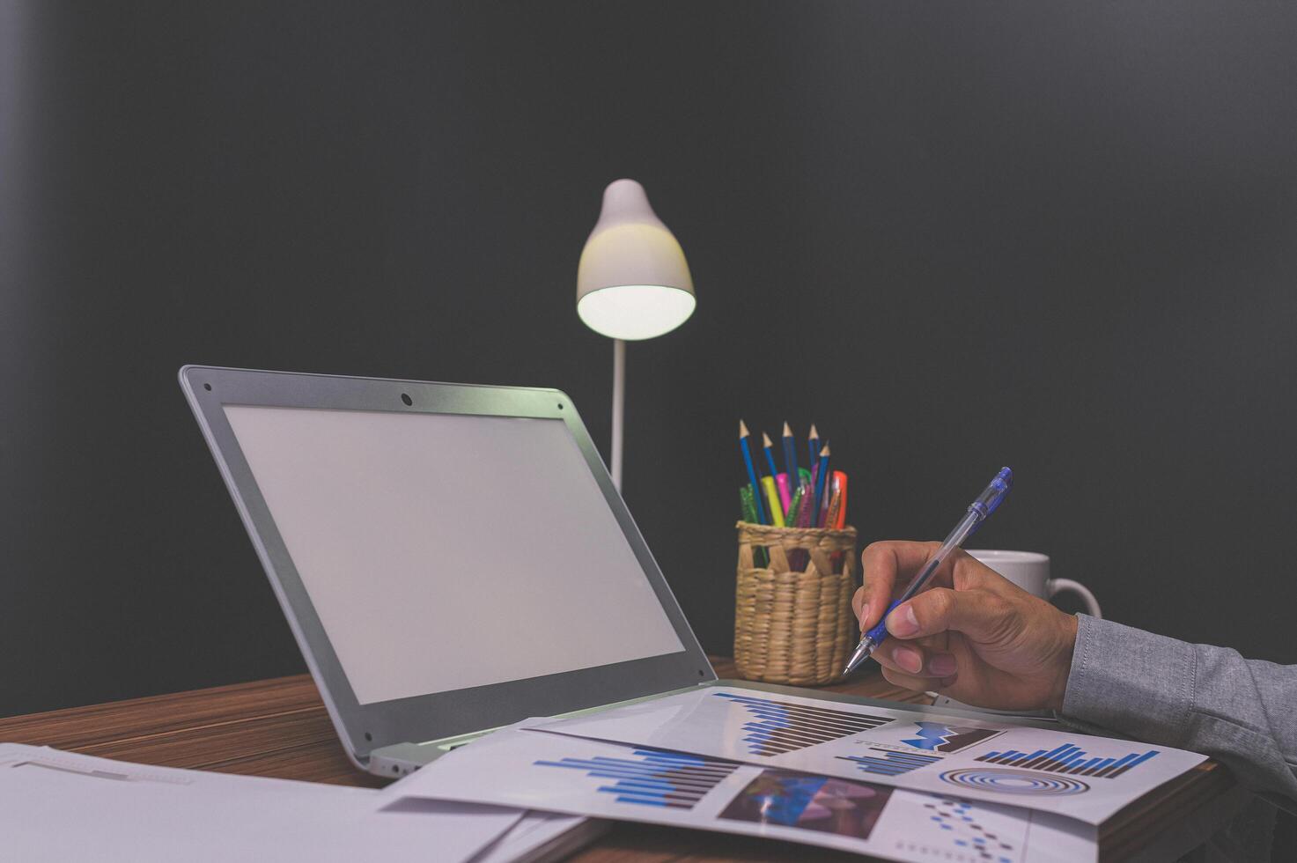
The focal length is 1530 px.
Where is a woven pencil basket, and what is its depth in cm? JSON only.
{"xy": [794, 604], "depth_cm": 90.3}
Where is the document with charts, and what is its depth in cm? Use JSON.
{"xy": [896, 749], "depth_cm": 66.0}
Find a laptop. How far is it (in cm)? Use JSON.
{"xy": [445, 558], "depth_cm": 75.0}
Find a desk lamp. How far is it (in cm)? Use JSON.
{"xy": [630, 287], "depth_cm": 97.3}
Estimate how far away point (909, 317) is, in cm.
104.9
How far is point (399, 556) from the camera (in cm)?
73.4
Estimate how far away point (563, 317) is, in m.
1.180
